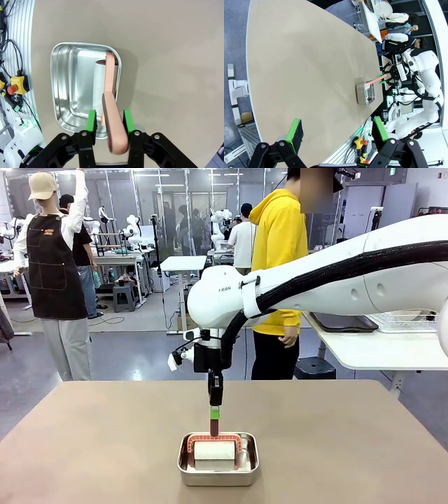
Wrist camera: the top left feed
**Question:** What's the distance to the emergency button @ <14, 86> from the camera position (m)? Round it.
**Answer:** 0.43 meters

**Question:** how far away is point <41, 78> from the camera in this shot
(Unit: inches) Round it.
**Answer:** 12 inches

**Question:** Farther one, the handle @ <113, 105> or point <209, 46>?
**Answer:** point <209, 46>

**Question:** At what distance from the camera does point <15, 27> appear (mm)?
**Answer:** 423 millimeters

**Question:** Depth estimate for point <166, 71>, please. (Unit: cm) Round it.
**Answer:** 23 centimeters

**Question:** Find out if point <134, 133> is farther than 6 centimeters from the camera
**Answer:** yep

